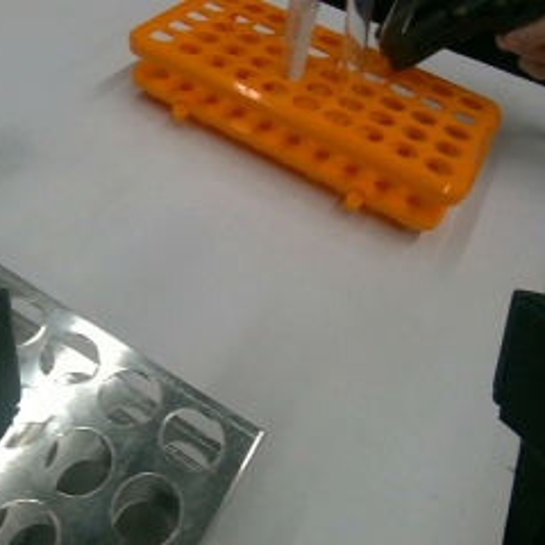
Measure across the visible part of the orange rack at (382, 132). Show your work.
Physical size ≈ 23.8 cm
Opposite edges: (135, 31), (473, 177)
Size in the image = √((473 − 135)² + (177 − 31)²) = 368 px
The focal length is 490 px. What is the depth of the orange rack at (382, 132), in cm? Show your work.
Depth = focal length × physical size / size in the image = 490 × 23.8 / 368 = 31.7 cm
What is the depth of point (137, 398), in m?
0.15
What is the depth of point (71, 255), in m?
0.27
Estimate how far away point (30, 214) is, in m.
0.29
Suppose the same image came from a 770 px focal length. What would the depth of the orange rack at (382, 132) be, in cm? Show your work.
Depth = focal length × physical size / size in the image = 770 × 23.8 / 368 = 49.8 cm
